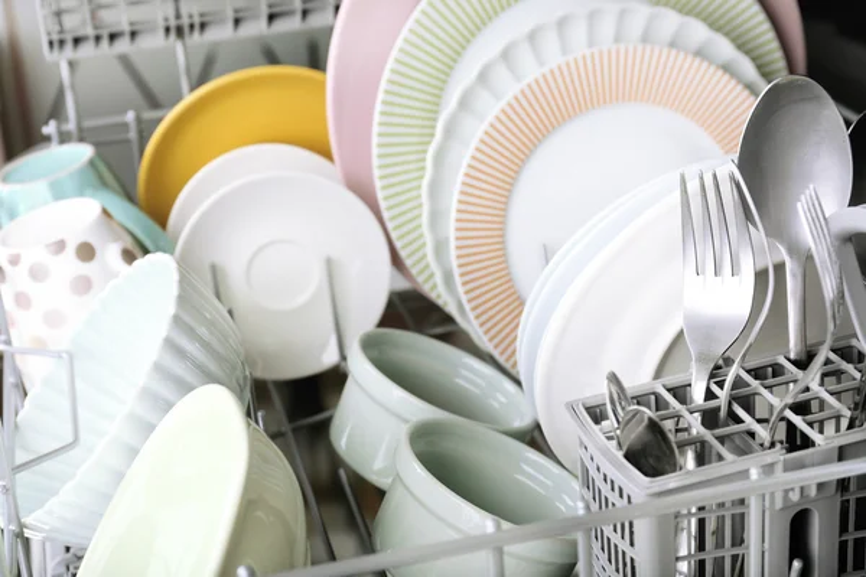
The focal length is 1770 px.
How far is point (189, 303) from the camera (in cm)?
87.2
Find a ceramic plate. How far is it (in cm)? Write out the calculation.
Pixel: (576, 163)
Endpoints: (455, 276), (694, 56)
Size in the image = √((694 − 455)² + (276 − 56)²) = 325 px
Actual size ≈ 18.4 cm
Depth = focal length × actual size / size in the image = 1770 × 18.4 / 325 = 100.2 cm
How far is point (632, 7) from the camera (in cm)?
98.6
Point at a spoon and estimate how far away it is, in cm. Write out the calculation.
Pixel: (790, 169)
Endpoints: (795, 77), (795, 359)
Size in the image = 359 − 77 = 282 px
Actual size ≈ 13.0 cm
Depth = focal length × actual size / size in the image = 1770 × 13.0 / 282 = 81.6 cm
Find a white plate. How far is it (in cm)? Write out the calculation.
Pixel: (637, 322)
Endpoints: (536, 380), (761, 250)
Size in the image = √((761 − 536)² + (380 − 250)²) = 260 px
Actual size ≈ 13.0 cm
Depth = focal length × actual size / size in the image = 1770 × 13.0 / 260 = 88.5 cm
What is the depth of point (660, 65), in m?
0.980
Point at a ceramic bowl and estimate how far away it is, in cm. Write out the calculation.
Pixel: (120, 390)
Endpoints: (28, 525), (198, 283)
Size in the image = √((198 − 28)² + (525 − 283)²) = 296 px
Actual size ≈ 15.0 cm
Depth = focal length × actual size / size in the image = 1770 × 15.0 / 296 = 89.7 cm
